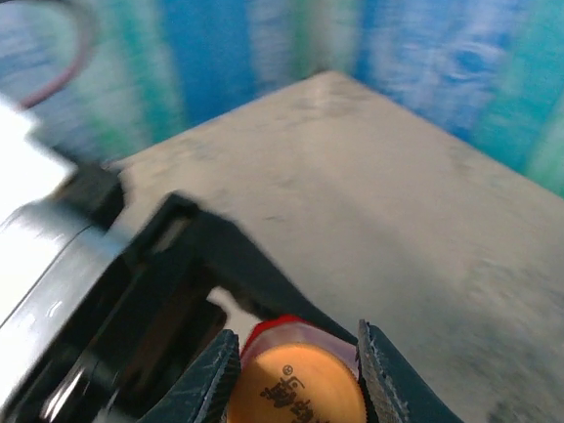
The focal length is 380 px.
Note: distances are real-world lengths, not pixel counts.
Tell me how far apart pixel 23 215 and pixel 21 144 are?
0.023 m

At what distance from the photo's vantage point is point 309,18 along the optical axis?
2.486ft

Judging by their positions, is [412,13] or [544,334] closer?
[544,334]

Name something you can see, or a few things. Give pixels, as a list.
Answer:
- orange cap (293, 401)

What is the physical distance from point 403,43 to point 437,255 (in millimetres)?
385

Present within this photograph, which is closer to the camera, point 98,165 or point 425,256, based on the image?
point 98,165

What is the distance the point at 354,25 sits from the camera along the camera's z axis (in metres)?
0.716

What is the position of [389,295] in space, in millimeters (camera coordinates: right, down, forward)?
(123, 96, 432)

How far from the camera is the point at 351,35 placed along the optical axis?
2.403ft

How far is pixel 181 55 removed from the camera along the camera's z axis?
0.650m

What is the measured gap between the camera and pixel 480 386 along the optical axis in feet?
1.184

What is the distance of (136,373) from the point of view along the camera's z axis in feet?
0.447

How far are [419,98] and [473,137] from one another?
0.118 meters

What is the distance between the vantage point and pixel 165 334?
0.486 ft

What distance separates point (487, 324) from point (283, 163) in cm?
35.1

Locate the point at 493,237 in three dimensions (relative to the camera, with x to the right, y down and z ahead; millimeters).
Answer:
(270, 34, 479)

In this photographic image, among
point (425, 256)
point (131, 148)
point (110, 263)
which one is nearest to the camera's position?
point (110, 263)

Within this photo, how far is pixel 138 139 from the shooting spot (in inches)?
27.36
